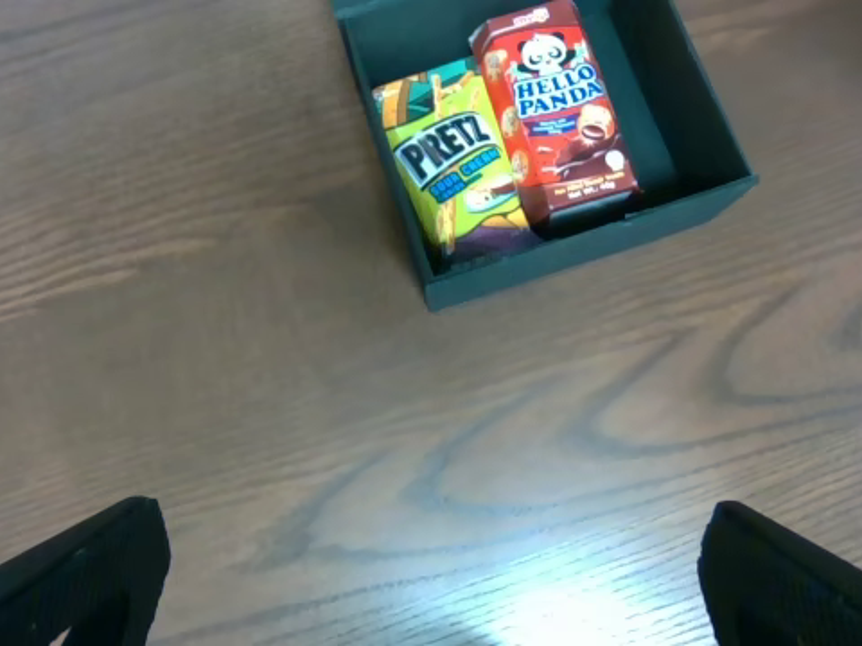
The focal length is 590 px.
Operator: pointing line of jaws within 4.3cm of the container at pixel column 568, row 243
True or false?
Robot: false
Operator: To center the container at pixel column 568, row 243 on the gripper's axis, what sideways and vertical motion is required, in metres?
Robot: right 0.08m, down 0.03m
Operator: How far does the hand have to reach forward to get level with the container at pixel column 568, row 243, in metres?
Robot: 0.25m
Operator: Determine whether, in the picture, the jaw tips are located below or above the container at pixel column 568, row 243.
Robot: below
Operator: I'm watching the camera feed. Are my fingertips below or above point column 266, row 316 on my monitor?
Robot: below
